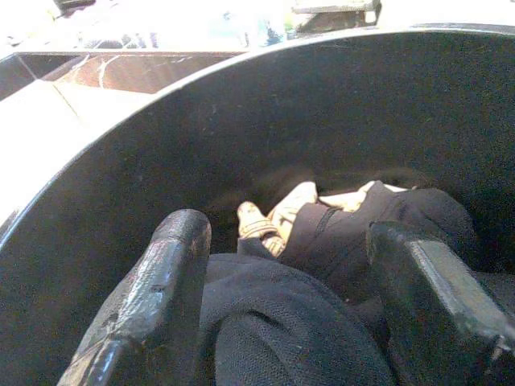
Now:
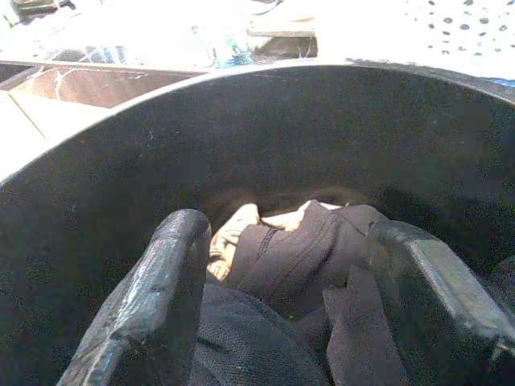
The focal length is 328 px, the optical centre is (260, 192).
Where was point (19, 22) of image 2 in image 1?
[61, 15]
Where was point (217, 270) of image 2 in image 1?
[273, 246]
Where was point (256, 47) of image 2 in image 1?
[300, 25]
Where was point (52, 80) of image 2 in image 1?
[96, 68]
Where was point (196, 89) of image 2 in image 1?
[255, 62]
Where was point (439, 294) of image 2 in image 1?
on the gripper
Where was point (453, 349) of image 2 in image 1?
on the gripper
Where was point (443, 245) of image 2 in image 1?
on the gripper
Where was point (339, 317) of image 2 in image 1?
hidden
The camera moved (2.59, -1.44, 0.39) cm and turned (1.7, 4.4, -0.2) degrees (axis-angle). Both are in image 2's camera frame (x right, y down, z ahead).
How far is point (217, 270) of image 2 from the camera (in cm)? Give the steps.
In image 1: (273, 246)
Lens distortion: small
With the camera's turn undone = (273, 246) rotated by (-1.7, -4.4, 0.2) degrees = (248, 256)
Parallax in x = 248 - 217 = 31 px
Pixels from centre = 248 - 260 = -12 px
Depth = (focal length * move right - pixels from centre * move ahead) / parallax = (328 * 2.59 - (-12) * 0.39) / 31 = (849.52 - (-4.68)) / 31 = 854.2 / 31 = 27.6 cm
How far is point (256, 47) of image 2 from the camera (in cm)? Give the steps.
In image 1: (300, 25)
Lens distortion: small
With the camera's turn undone = (300, 25) rotated by (-1.7, -4.4, 0.2) degrees = (275, 38)
Parallax in x = 275 - 256 = 19 px
Pixels from centre = 275 - 260 = 15 px
Depth = (focal length * move right - pixels from centre * move ahead) / parallax = (328 * 2.59 - 15 * 0.39) / 19 = (849.52 - 5.85) / 19 = 843.67 / 19 = 44.4 cm
